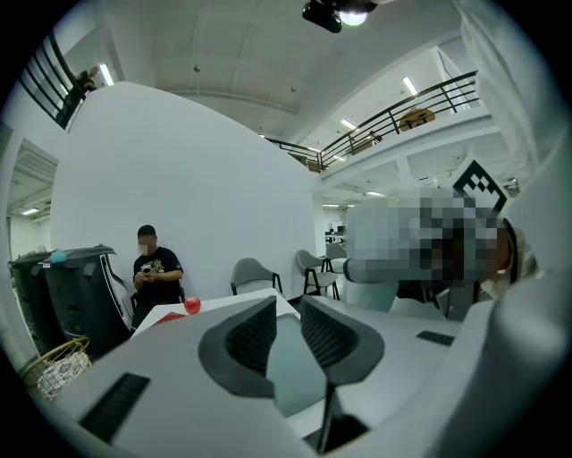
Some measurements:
<question>From the camera, how far is the spot at pixel (200, 173)?
A) 13.6 feet
B) 2.3 feet
C) 4.2 feet
D) 7.5 feet</question>
<answer>C</answer>
<question>From the camera's point of view, is the spot at pixel (332, 203) or the spot at pixel (235, 139) farther away?
A) the spot at pixel (332, 203)
B) the spot at pixel (235, 139)</question>
<answer>A</answer>
<question>Give the depth of the spot at pixel (278, 185) relative to the camera.
A) 5.6 feet
B) 34.4 feet
C) 18.8 feet
D) 10.3 feet</question>
<answer>A</answer>
<question>the spot at pixel (382, 155) or the spot at pixel (239, 246) nearer to camera
A) the spot at pixel (382, 155)
B) the spot at pixel (239, 246)</question>
<answer>B</answer>
